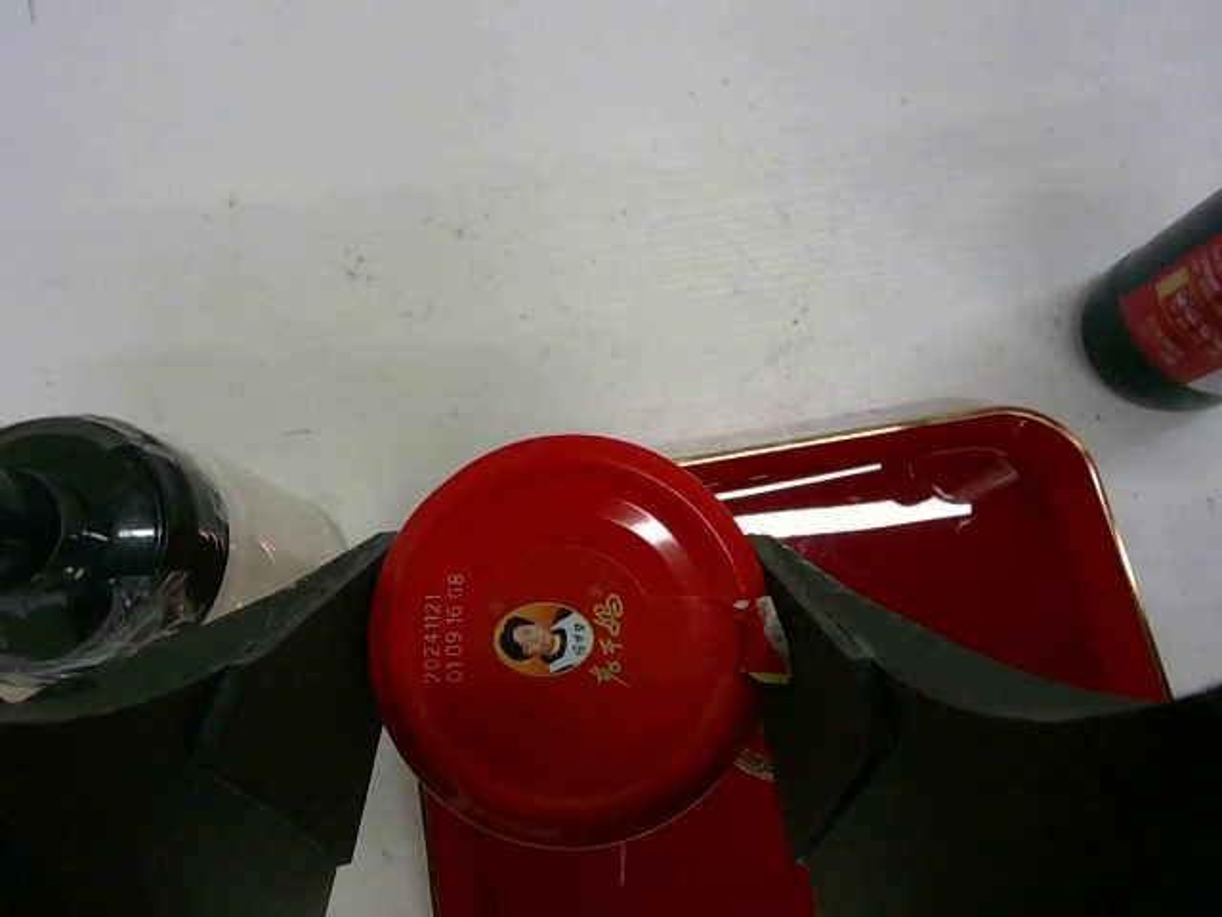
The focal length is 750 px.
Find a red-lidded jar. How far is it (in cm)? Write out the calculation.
Pixel: (569, 591)
Edge pixels: (555, 846), (575, 435)
Size in pixels = √((575 − 555)² + (846 − 435)²) = 411 px
Physical size ≈ 6.0 cm
Distance from the camera = focal length × physical size ÷ size in pixels = 750 × 6.0 ÷ 411 = 10.9 cm
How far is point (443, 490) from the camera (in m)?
0.119
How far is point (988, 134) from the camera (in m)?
0.308
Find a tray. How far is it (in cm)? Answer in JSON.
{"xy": [969, 520], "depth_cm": 26.6}
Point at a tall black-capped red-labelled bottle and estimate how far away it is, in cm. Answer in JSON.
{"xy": [1152, 314], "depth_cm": 24.8}
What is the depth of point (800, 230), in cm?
29.5
